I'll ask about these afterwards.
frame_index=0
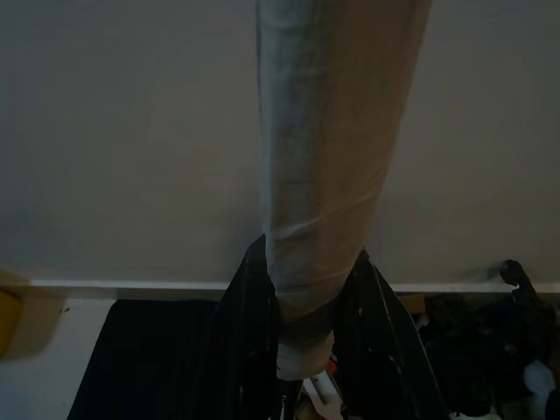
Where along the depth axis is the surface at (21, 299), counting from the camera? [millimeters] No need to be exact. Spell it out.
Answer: seven hundred seventy-two millimetres
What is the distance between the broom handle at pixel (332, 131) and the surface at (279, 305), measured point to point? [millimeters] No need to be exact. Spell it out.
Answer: thirty-eight millimetres
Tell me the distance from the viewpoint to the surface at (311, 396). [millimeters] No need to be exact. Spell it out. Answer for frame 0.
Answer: five hundred ninety-two millimetres
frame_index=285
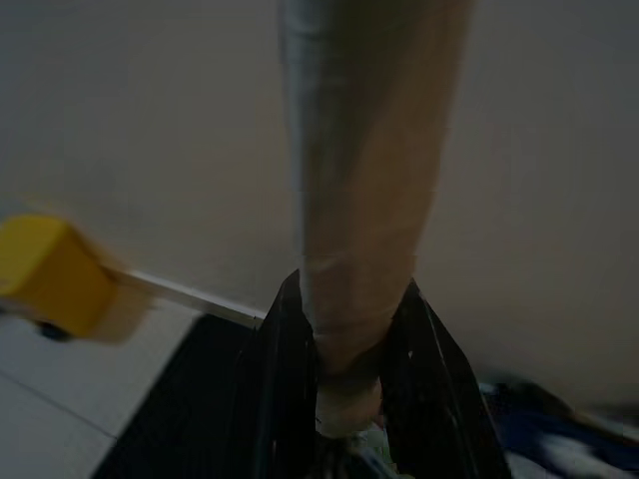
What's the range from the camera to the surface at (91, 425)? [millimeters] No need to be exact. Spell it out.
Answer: eight hundred two millimetres
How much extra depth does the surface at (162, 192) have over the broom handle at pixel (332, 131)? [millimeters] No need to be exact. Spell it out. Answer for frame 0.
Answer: four hundred six millimetres
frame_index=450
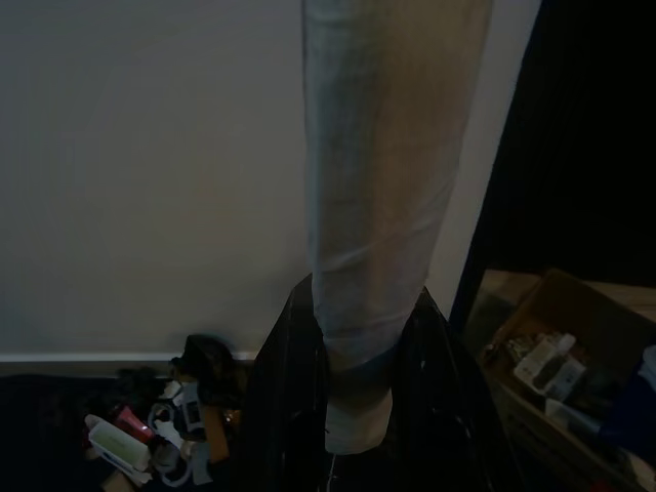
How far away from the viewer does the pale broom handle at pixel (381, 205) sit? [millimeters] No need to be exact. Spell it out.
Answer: fifty-nine millimetres
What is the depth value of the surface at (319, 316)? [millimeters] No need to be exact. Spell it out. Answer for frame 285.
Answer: seventy millimetres
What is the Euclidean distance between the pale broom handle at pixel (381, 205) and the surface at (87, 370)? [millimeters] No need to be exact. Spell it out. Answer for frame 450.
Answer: eight hundred forty millimetres
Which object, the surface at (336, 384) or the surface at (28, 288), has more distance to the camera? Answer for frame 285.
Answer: the surface at (28, 288)
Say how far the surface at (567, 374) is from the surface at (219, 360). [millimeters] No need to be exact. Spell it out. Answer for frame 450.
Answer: six hundred one millimetres
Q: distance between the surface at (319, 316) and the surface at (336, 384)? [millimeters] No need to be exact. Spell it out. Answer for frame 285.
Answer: twenty millimetres
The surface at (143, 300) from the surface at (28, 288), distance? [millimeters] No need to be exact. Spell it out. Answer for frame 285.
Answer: two hundred nineteen millimetres
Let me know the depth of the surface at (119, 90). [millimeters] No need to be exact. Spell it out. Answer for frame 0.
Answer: three hundred fifty-three millimetres
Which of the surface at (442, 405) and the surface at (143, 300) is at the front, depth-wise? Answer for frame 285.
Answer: the surface at (442, 405)
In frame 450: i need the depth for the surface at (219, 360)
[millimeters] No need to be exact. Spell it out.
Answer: six hundred thirty-four millimetres
